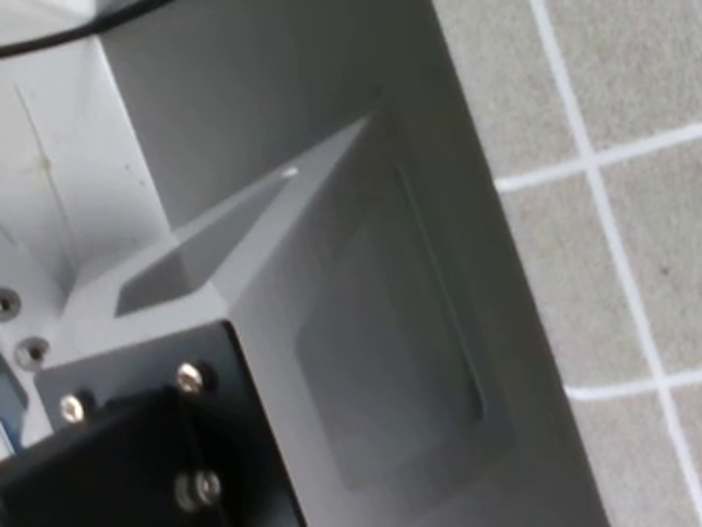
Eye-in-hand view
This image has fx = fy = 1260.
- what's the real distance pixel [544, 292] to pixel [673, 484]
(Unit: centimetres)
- 3.5 centimetres
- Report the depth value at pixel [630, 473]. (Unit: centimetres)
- 19.3 centimetres
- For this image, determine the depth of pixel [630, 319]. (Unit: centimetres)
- 18.9 centimetres
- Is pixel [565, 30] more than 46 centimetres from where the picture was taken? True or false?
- False
